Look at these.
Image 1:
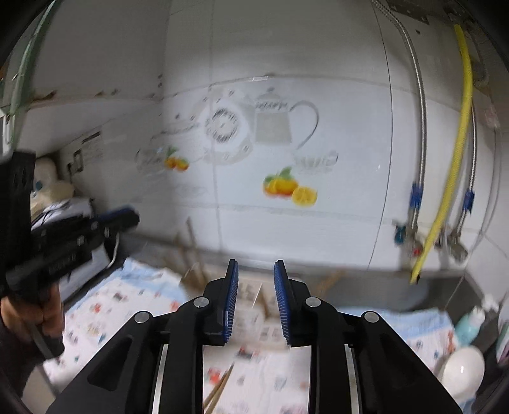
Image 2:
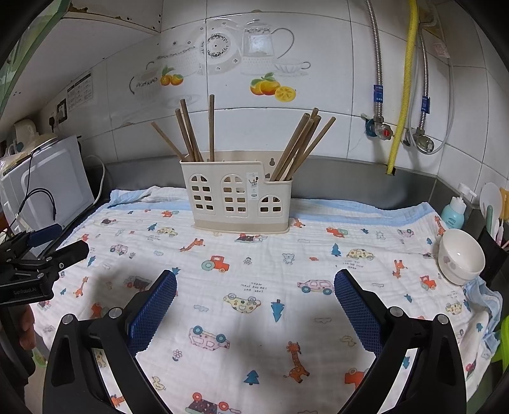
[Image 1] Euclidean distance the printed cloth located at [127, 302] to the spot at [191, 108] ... 0.493 metres
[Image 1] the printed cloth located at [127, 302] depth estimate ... 0.400 metres
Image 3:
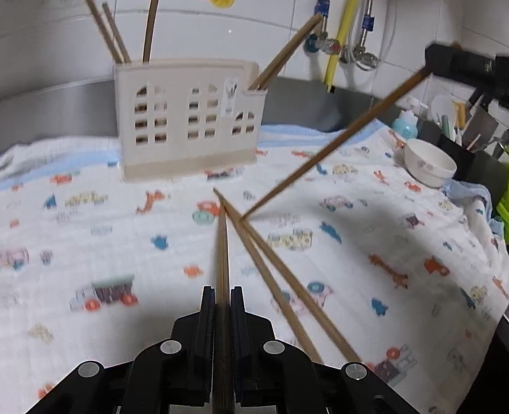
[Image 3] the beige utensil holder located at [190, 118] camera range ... 0.294 metres
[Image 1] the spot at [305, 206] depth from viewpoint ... 0.348 metres
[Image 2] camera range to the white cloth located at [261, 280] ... 0.277 metres
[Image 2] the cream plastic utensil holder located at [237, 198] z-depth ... 0.334 metres
